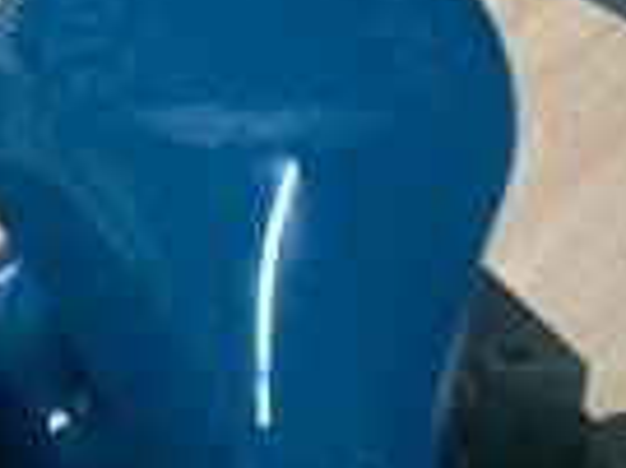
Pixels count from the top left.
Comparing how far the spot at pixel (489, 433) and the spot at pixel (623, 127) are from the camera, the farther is the spot at pixel (623, 127).
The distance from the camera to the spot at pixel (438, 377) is 7.9 centimeters.
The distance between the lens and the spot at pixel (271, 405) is 7.4 centimeters.
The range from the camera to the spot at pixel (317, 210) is 7.6 centimeters.
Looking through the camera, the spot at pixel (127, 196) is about 7.4 centimeters away.
